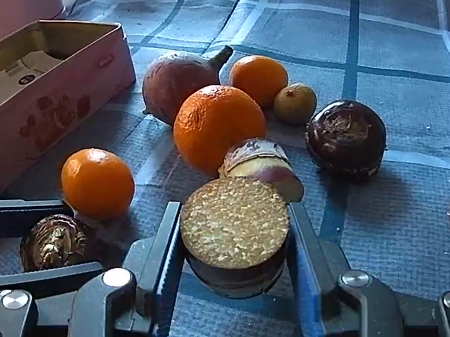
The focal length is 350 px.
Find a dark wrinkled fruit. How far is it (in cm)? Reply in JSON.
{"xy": [345, 137], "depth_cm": 16.7}
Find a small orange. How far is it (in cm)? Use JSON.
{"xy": [95, 180], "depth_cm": 15.0}
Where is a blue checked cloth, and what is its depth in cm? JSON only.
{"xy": [445, 54], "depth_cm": 27.8}
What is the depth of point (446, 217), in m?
0.144
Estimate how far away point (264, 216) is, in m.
0.102
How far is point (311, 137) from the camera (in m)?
0.176
